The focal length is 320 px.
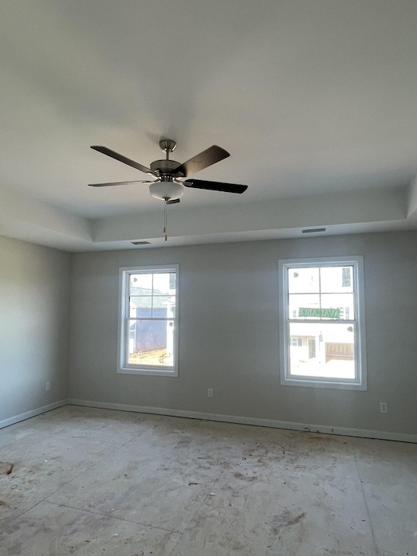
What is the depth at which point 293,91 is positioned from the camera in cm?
201

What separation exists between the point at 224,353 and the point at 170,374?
0.92 meters

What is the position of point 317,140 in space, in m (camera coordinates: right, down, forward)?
(0.85, -1.07, 2.60)

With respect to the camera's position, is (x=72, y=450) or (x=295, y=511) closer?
(x=295, y=511)

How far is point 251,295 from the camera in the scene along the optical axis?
455cm

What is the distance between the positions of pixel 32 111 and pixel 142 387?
391cm

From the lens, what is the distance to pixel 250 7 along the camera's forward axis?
148 centimetres

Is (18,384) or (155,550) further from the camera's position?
(18,384)

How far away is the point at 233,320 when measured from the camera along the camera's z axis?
4.60 metres

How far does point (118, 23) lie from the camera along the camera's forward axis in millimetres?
1553

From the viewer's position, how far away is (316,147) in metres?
2.70

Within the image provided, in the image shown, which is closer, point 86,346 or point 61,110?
point 61,110

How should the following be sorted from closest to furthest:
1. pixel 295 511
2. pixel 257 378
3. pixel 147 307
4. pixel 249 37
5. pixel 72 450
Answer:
pixel 249 37
pixel 295 511
pixel 72 450
pixel 257 378
pixel 147 307

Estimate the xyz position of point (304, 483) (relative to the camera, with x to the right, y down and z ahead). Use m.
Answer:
(0.86, 1.84, 2.81)

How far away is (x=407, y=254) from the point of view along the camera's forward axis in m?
4.01

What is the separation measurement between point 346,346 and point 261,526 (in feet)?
8.43

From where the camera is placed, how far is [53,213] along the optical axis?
4.11 metres

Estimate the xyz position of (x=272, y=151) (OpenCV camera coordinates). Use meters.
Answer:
(0.53, -1.05, 2.77)

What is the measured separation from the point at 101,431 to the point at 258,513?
2.42 meters

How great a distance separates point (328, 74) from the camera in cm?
187

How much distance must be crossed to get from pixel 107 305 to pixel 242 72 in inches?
166

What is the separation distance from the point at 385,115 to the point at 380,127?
16 centimetres

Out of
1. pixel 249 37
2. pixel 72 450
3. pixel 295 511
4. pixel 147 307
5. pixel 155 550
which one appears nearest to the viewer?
pixel 249 37
